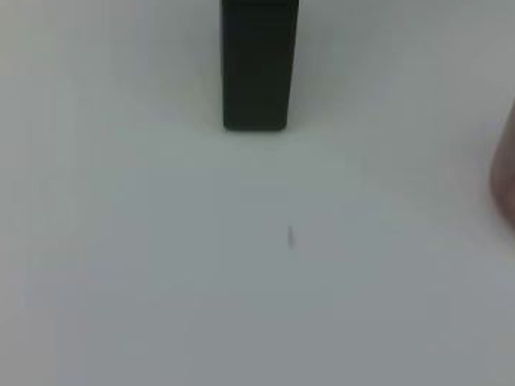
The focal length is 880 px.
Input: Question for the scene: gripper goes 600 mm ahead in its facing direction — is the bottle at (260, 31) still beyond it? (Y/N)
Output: N
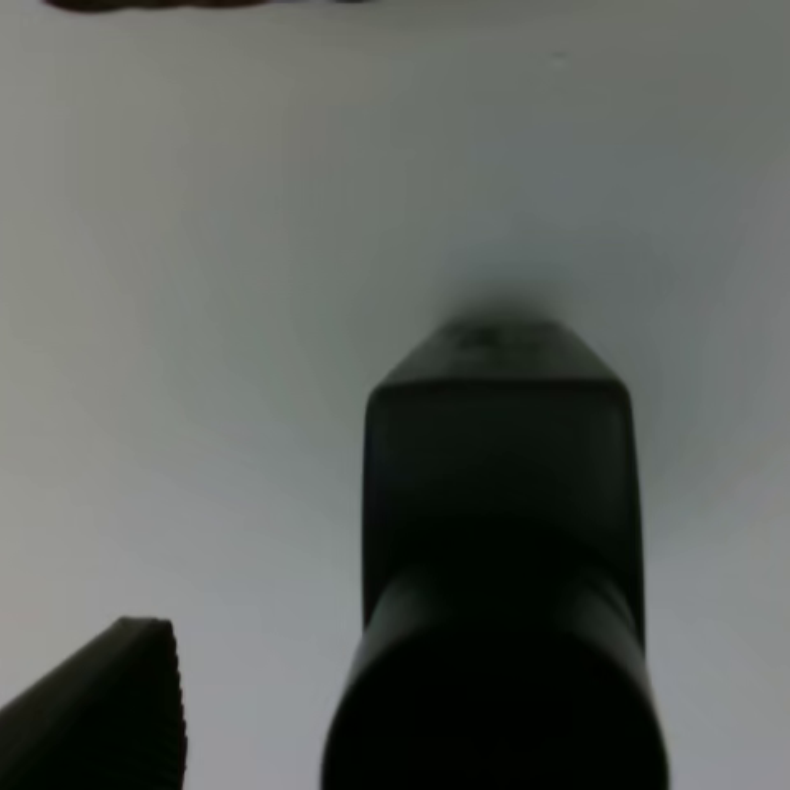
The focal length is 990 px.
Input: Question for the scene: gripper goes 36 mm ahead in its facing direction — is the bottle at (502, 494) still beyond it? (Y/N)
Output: N
